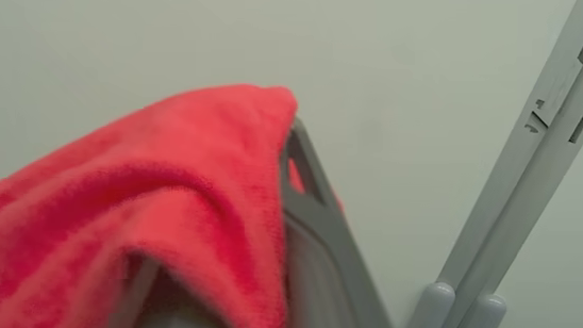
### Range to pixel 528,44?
58.1 cm

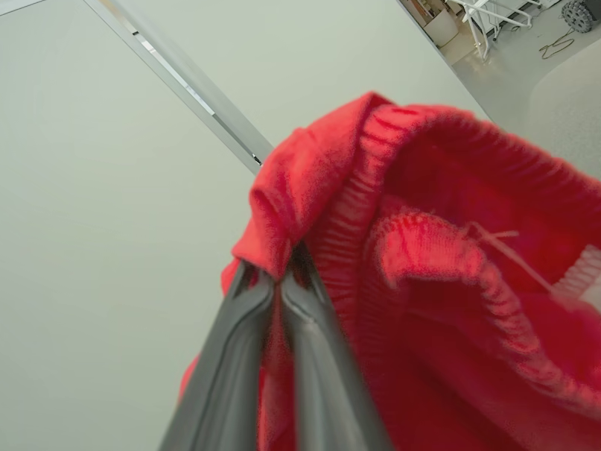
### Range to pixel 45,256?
44.0 cm

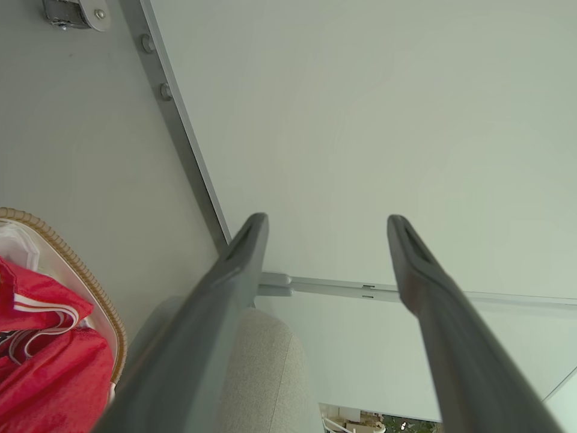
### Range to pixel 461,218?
64.8 cm

